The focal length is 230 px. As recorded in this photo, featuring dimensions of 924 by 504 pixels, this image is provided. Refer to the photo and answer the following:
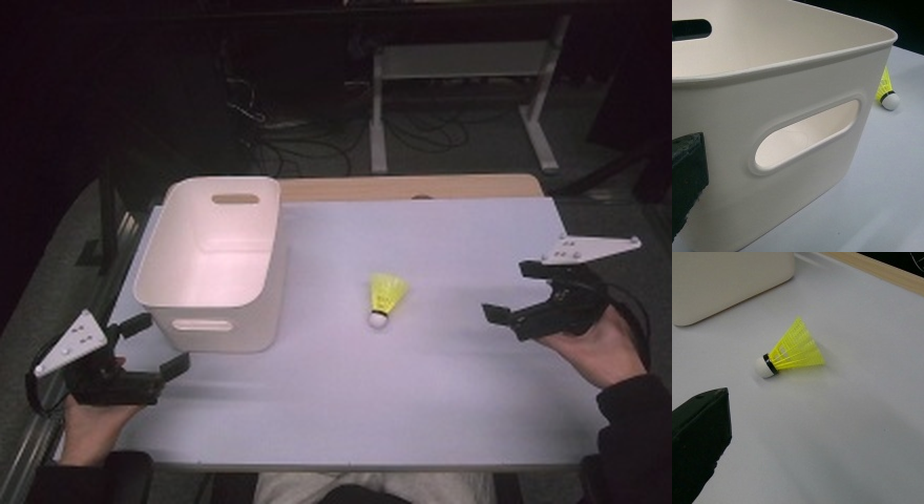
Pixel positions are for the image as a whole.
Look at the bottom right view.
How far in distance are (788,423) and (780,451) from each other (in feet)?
0.102

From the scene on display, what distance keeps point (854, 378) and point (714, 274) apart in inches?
9.91

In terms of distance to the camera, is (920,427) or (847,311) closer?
(920,427)

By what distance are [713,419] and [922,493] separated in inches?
7.39

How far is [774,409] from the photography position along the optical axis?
0.257m

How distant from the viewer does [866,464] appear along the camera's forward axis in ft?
0.672

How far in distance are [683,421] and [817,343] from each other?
26.6cm

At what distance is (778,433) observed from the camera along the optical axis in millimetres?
239

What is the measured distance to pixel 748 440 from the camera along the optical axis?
0.239 meters

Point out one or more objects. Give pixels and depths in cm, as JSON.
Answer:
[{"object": "shuttlecock", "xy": [790, 355], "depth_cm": 26.4}]

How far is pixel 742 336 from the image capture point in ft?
1.141

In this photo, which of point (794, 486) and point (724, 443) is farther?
point (794, 486)

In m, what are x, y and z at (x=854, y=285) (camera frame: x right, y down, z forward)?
(0.103, -0.170, 0.409)

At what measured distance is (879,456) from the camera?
20.8 centimetres

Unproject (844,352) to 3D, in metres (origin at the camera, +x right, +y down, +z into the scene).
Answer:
(0.063, -0.034, 0.302)

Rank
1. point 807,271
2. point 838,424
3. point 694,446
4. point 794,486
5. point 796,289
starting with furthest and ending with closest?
point 807,271
point 796,289
point 838,424
point 794,486
point 694,446

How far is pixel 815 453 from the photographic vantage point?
21.9 centimetres

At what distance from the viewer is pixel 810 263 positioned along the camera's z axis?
0.474 metres
